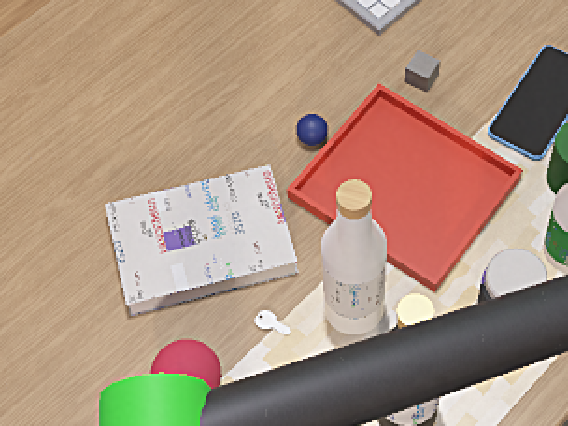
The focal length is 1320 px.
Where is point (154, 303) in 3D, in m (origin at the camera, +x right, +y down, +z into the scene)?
(-0.127, 0.089, 1.340)

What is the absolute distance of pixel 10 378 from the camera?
4.341ft

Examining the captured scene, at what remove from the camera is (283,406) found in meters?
0.86

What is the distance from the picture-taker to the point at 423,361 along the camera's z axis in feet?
2.94

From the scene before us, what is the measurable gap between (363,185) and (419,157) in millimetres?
288

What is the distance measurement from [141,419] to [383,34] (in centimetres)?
77.5

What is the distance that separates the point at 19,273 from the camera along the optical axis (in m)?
1.38

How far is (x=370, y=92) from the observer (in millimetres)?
1438

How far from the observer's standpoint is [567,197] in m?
1.26

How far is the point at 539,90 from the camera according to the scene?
1442mm

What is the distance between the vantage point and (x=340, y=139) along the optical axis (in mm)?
1422

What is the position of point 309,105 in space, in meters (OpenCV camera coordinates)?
(0.028, -0.118, 1.457)

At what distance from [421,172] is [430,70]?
120 millimetres
